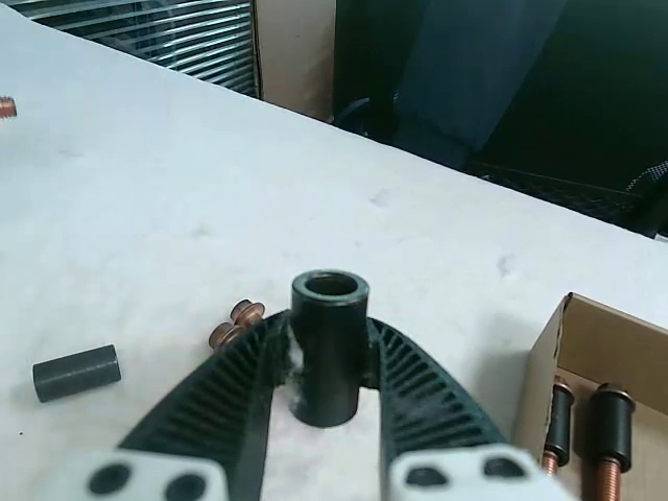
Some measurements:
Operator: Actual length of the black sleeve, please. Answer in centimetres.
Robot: Around 4.5 centimetres
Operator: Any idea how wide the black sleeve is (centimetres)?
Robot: Around 2.1 centimetres
